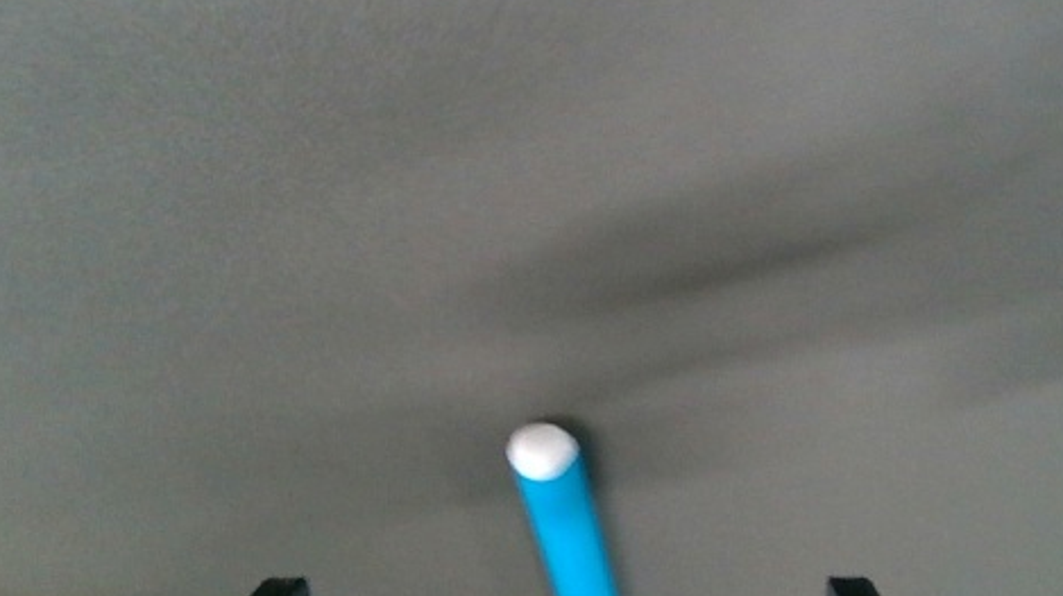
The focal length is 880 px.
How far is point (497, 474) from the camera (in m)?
0.215
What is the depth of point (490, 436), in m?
0.206
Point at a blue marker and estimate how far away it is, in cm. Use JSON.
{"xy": [545, 456], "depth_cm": 19.9}
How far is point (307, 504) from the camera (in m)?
0.220
